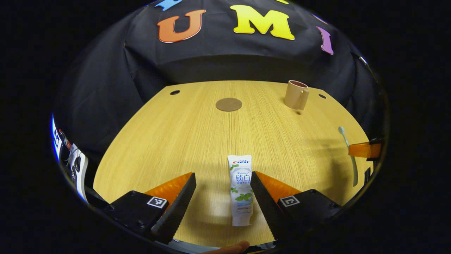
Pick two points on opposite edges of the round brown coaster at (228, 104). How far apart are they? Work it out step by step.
Actual size ≈ 8.2 cm
Edges: (215, 104), (242, 104)
Apparent size = 242 − 215 = 27 px
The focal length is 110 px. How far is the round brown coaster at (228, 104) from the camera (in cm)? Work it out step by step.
Distance = focal length × actual size ÷ apparent size = 110 × 8.2 ÷ 27 = 33.4 cm
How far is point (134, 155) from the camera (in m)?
0.201
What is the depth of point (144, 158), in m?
0.197
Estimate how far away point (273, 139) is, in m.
0.225
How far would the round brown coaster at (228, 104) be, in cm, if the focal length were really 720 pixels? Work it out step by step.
Distance = focal length × actual size ÷ apparent size = 720 × 8.2 ÷ 27 = 218.7 cm
